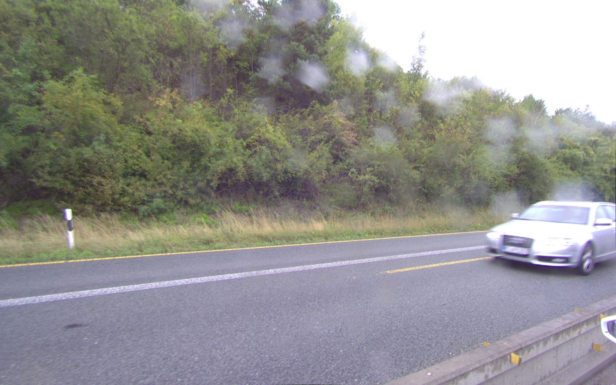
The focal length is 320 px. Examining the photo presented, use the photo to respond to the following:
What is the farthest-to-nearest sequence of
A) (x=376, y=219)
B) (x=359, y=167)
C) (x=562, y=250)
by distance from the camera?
(x=359, y=167), (x=376, y=219), (x=562, y=250)

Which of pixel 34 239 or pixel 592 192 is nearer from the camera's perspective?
pixel 34 239

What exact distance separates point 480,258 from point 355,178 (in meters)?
9.78

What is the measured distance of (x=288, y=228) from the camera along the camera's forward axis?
10.7 metres

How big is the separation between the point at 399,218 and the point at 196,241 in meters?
8.60

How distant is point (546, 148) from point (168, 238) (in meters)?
33.8

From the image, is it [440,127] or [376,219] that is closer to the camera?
[376,219]

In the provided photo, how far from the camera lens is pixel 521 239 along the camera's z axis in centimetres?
788

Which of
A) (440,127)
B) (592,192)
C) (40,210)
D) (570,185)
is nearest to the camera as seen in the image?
(40,210)

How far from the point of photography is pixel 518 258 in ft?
25.1

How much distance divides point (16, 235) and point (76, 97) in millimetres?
4023

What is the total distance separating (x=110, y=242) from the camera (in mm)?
7580

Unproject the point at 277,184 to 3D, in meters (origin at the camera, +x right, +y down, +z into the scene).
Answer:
(-1.54, -0.47, 14.62)

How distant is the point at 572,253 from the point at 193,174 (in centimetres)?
1151

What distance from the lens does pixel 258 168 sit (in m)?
12.7

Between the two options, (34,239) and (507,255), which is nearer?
(34,239)

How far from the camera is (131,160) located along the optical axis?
425 inches

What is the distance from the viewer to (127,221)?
10.0 m

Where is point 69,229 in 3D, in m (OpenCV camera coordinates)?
(-5.68, 0.79, 7.43)

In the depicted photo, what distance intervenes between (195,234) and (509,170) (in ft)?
76.7

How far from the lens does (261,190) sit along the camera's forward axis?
1404cm

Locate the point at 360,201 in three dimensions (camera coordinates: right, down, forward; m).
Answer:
(2.57, 0.30, 16.19)

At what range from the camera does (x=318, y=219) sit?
13159 millimetres
